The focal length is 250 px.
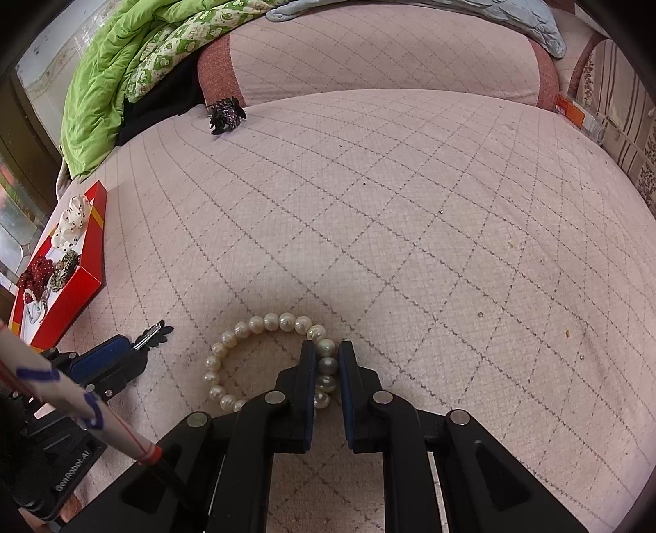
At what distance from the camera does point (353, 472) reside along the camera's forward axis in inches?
3.65

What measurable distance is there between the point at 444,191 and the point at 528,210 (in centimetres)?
8.0

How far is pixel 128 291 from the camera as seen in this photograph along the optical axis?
0.559 feet

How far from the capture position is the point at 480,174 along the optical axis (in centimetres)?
18.0

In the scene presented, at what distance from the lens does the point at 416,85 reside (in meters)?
0.333

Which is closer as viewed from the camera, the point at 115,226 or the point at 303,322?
the point at 303,322

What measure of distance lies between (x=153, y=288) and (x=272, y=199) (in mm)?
121

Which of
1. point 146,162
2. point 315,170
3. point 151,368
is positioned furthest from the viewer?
point 146,162

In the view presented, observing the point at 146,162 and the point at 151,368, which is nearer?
the point at 151,368

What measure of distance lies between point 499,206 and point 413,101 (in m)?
0.224

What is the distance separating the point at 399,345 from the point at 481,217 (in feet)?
0.384

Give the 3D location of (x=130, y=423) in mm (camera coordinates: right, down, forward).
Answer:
(-131, 96, 113)

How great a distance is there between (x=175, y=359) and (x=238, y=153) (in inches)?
8.78

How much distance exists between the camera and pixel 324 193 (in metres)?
0.188

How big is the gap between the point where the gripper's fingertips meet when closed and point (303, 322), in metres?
0.020

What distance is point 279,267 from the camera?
15.9 cm

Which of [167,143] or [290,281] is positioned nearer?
[290,281]

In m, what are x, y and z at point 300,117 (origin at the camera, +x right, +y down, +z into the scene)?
(-0.030, -0.214, 0.274)

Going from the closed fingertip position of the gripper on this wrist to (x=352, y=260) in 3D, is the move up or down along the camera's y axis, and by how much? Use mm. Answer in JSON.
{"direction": "up", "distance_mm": 50}

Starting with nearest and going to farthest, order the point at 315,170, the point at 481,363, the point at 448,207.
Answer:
1. the point at 481,363
2. the point at 448,207
3. the point at 315,170

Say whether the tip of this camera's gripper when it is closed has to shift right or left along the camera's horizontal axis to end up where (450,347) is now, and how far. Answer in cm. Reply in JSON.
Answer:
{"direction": "right", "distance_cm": 6.6}

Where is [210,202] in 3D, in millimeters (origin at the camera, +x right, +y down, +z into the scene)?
(-104, -73, 205)

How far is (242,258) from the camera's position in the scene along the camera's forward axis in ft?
0.549

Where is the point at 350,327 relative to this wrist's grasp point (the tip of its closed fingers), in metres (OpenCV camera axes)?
(0.013, -0.012, 0.004)

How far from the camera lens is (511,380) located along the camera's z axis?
3.99 inches

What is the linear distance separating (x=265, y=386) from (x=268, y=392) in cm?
5.1

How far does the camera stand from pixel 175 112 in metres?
0.393
